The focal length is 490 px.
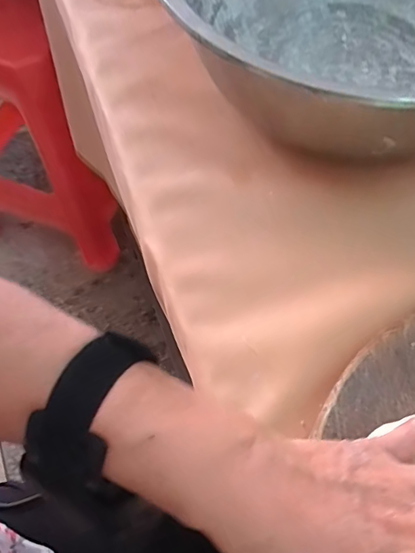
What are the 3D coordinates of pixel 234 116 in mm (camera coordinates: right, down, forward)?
(27, -132, 471)

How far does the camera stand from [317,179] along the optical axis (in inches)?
16.37

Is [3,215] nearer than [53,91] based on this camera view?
No

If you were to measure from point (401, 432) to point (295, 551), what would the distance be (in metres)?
0.075

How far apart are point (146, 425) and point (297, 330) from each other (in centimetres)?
17.5

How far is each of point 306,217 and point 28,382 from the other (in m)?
0.265

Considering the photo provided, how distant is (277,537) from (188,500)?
3.8cm

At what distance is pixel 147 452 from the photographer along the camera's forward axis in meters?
0.186

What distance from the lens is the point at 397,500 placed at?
0.178m

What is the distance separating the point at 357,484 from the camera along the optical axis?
7.25 inches

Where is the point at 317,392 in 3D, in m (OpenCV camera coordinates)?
(0.074, 0.080, 0.310)

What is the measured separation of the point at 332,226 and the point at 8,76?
2.561 ft

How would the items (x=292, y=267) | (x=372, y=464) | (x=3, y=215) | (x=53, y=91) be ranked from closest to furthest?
(x=372, y=464) < (x=292, y=267) < (x=53, y=91) < (x=3, y=215)

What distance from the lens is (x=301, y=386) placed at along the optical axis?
1.027ft

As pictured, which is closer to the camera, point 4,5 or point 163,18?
point 163,18

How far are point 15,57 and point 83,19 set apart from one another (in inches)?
17.34

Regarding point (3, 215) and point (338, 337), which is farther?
point (3, 215)

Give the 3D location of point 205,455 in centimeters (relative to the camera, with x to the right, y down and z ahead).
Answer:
(-0.1, 7.4, 18.7)

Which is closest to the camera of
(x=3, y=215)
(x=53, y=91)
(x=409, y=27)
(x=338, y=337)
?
(x=338, y=337)

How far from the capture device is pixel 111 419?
192mm

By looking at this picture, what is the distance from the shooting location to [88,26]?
55.0 cm

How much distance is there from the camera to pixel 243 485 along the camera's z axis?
182 mm

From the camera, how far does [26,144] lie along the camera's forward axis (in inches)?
62.66
